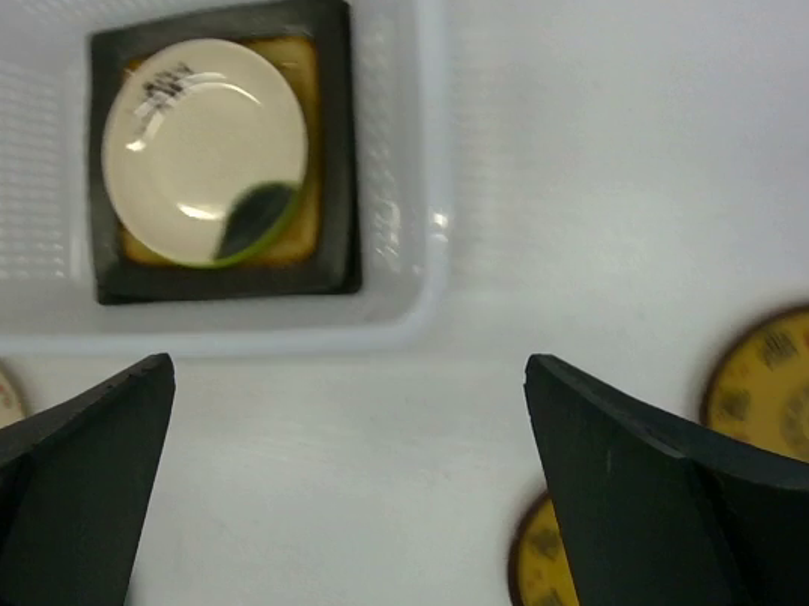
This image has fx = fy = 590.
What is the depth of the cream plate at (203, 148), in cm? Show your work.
Real size: about 15.4 cm
Opposite edges: (204, 39), (204, 266)
Size in pixels = 266 - 39 = 227 px
Depth = focal length * real size / size in pixels = 590 * 15.4 / 227 = 40.0 cm
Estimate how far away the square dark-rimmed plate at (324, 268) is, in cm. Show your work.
Real size: about 20.0 cm
Opposite edges: (214, 10), (228, 298)
Size in pixels = sqrt((228 - 214)^2 + (298 - 10)^2) = 288 px
Depth = focal length * real size / size in pixels = 590 * 20.0 / 288 = 41.0 cm
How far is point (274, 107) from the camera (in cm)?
39.1
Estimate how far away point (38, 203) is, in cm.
45.2
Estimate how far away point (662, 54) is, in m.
0.377
